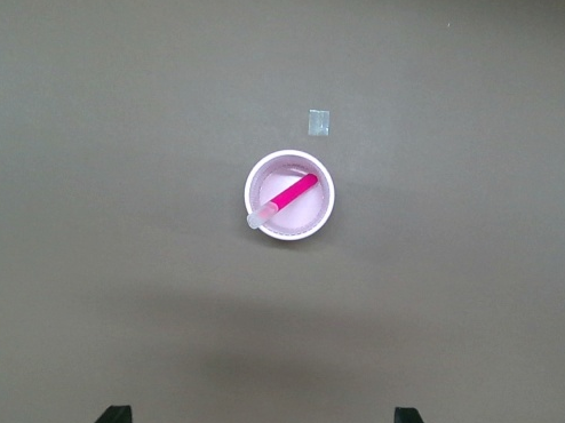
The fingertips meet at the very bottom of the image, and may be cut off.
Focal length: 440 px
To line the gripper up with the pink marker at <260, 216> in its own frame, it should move 2 cm left and 7 cm up.
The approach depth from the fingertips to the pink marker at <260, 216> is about 28 cm.
